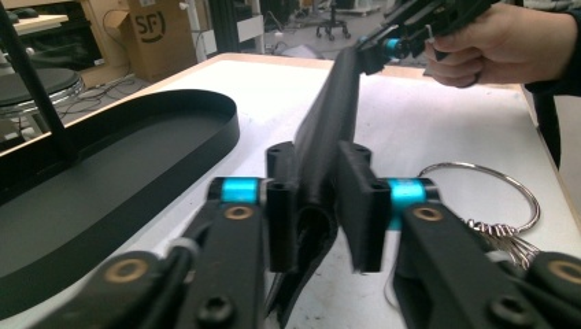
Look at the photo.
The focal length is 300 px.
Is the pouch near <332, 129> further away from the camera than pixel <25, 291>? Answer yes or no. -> No
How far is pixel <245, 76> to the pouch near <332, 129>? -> 40.2 centimeters
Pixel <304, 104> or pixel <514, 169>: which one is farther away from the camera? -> Pixel <304, 104>
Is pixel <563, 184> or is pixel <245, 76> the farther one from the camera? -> Pixel <245, 76>
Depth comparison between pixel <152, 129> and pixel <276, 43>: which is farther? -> Pixel <276, 43>
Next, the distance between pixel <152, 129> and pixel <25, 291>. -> 21.3 centimeters
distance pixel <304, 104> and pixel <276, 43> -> 283.1 centimeters
